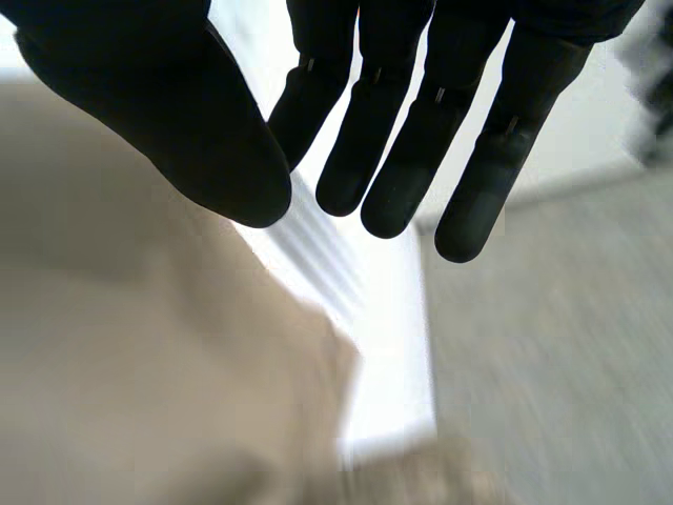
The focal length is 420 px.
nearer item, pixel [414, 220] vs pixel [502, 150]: pixel [502, 150]
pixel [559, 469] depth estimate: 54.3 centimeters
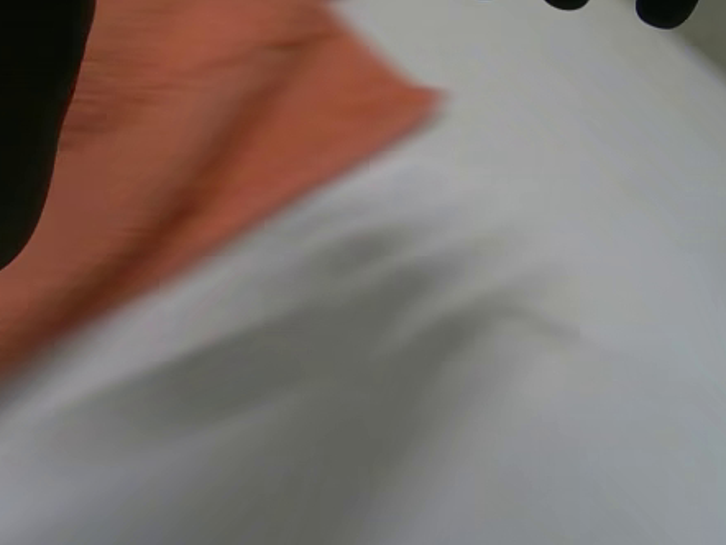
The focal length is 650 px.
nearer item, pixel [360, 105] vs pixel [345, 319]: pixel [345, 319]
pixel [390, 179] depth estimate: 29.1 centimeters
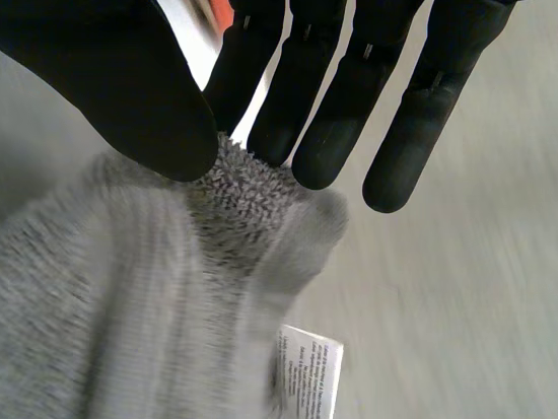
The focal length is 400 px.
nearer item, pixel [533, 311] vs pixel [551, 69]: pixel [533, 311]
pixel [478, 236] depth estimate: 57.4 centimeters
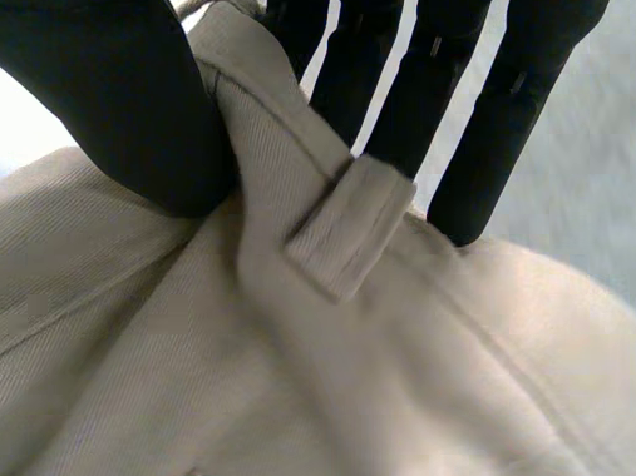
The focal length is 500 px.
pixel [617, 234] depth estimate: 50.4 centimeters
